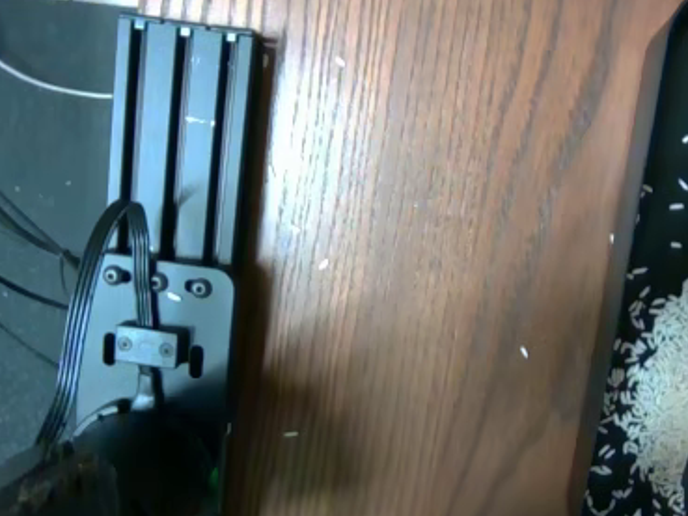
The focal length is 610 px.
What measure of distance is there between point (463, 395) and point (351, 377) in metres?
0.057

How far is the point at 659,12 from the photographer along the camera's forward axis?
26.1 centimetres

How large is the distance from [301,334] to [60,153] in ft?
2.204

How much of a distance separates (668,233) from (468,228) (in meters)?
0.095

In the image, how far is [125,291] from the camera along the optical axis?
275 millimetres

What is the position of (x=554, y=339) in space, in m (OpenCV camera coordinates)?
(0.105, 0.041, 0.291)

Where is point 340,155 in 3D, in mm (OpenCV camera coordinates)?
(-1, -48, 288)

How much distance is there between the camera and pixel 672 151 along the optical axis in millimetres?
267

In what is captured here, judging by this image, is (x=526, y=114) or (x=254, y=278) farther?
(x=254, y=278)

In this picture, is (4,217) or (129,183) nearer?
(129,183)

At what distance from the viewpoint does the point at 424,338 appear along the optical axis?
299mm

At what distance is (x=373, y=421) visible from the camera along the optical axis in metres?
0.309

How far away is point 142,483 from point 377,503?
12.3 cm

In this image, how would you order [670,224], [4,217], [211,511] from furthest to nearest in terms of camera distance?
[4,217] > [211,511] > [670,224]

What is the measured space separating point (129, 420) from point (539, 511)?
8.25 inches

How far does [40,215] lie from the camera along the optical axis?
863 mm

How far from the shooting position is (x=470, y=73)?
27.5 cm

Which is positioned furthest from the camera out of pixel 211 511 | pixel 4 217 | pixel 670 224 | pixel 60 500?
pixel 4 217

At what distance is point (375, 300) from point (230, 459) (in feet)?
0.374

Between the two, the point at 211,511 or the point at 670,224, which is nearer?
the point at 670,224

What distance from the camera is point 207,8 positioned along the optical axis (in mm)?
284

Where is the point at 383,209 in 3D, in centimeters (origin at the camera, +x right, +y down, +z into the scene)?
(1.9, -2.3, 29.0)

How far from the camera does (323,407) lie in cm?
31.0
